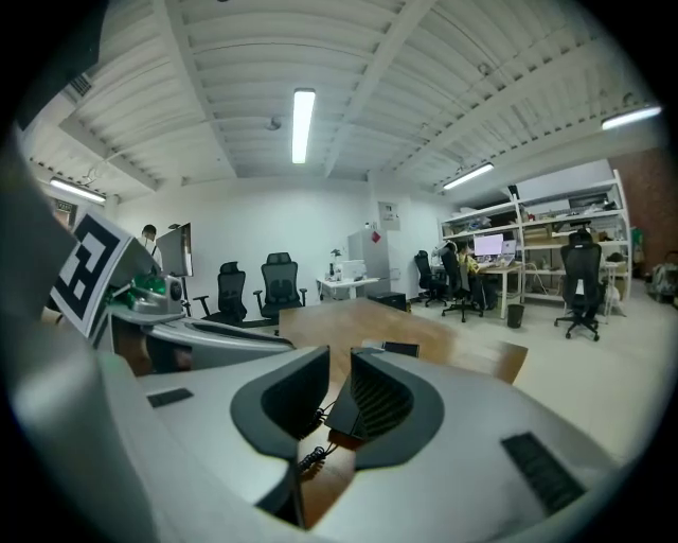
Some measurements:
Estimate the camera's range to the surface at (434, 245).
10.7 ft
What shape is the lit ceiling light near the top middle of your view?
It's a long, narrow rectangle.
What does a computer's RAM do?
It temporarily holds the data and programs the computer is using so they can be reached quickly.
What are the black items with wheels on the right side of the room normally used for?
Sitting on at a desk
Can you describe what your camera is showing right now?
My gripper's dark fingers are over a wooden table in a white-walled office or workshop, with black office chairs, cluttered shelves, people in the background and a black-and-white marker on the left.
